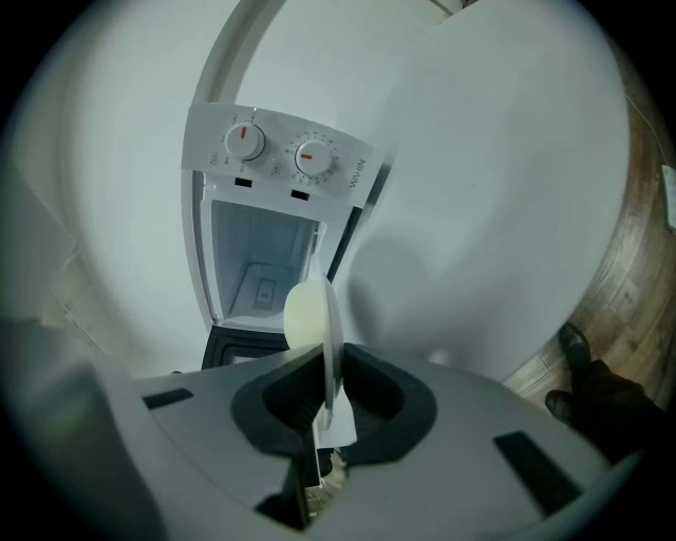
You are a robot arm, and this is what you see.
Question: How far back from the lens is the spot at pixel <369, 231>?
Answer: 8.8 inches

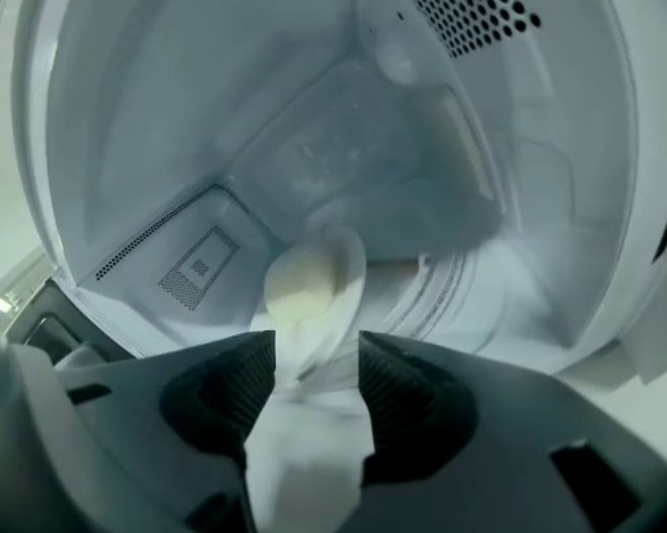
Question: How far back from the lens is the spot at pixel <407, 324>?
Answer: 4.7 inches

